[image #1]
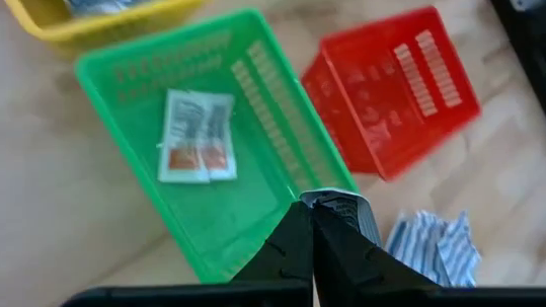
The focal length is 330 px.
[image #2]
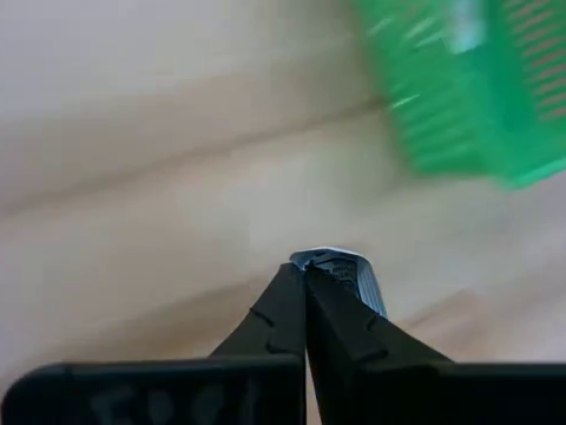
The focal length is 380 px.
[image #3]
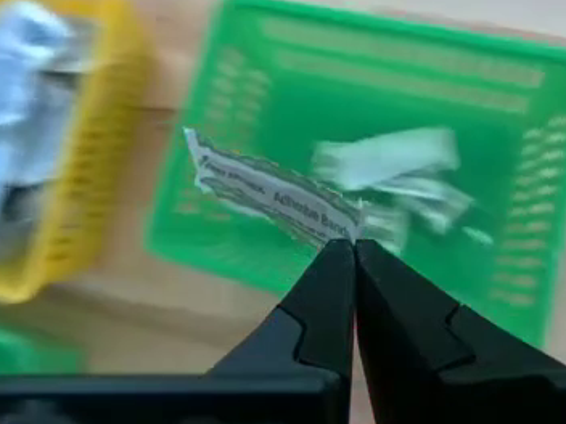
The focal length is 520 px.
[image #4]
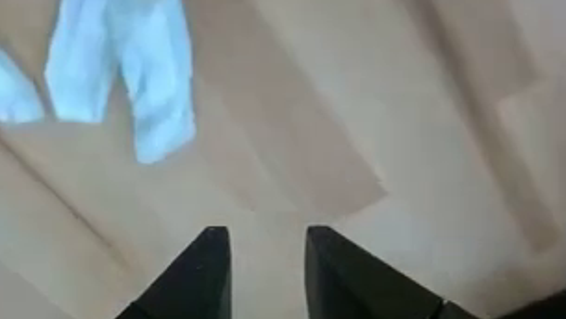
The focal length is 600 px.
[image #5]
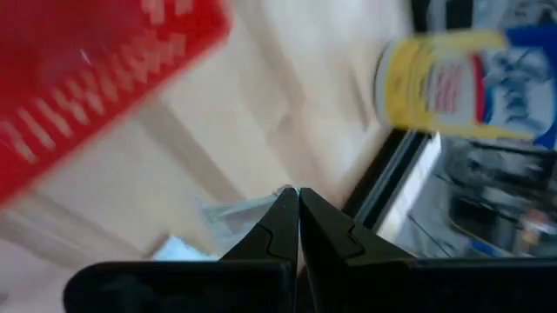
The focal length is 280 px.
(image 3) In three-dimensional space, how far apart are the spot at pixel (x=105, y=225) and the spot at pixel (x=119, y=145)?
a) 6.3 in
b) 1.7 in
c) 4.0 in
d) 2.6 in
b)
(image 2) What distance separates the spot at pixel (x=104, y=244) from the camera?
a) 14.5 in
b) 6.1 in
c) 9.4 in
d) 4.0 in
b)
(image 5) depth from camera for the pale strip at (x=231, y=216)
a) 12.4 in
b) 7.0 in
b)
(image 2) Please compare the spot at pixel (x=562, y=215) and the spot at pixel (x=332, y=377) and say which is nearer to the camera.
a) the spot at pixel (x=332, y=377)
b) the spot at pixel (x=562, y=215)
a)
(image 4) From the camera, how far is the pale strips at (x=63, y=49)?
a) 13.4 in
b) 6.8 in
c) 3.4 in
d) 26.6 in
b)
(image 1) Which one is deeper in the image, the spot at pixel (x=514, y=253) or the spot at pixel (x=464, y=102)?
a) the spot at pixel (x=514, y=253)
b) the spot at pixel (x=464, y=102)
a)
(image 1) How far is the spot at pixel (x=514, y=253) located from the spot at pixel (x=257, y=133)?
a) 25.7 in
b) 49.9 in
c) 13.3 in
c)
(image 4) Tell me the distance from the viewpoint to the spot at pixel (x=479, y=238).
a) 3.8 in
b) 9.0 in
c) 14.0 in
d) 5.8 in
b)
